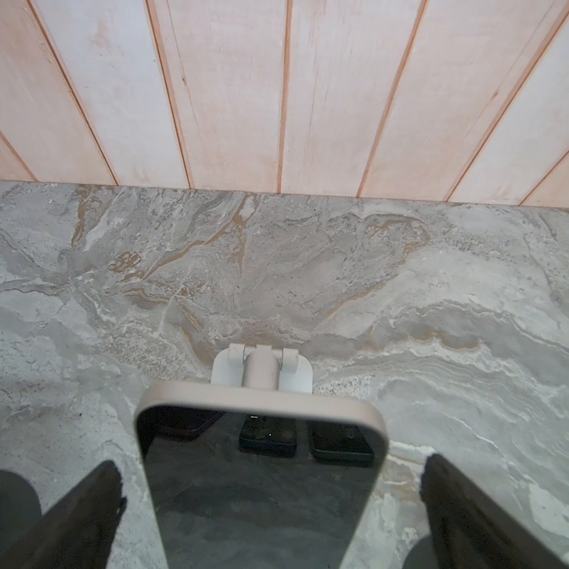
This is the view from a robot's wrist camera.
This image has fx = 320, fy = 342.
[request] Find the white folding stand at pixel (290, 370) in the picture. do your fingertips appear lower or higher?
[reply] The fingertips are lower in the picture.
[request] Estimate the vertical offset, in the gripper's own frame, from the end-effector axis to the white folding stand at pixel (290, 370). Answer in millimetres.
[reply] Go 50 mm down.
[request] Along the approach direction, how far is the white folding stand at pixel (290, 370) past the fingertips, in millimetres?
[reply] 107 mm ahead.
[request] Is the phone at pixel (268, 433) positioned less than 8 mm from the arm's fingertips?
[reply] No
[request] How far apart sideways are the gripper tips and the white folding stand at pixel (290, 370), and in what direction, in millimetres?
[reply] I'd say 16 mm right.
